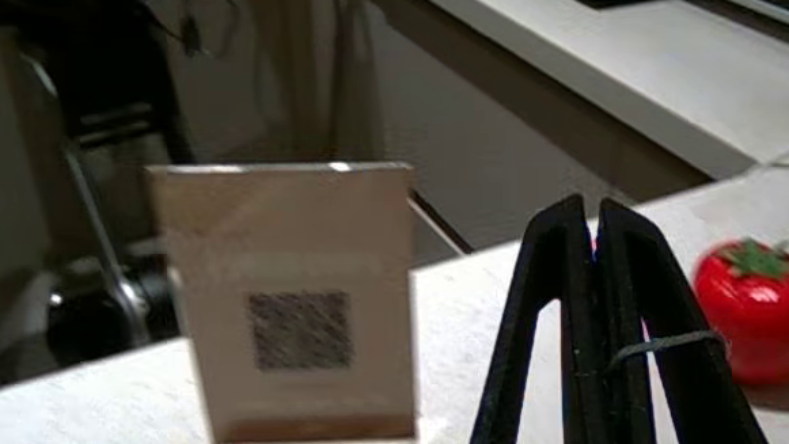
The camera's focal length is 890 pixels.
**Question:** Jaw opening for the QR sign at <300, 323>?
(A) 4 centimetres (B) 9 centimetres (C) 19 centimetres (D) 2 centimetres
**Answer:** (A)

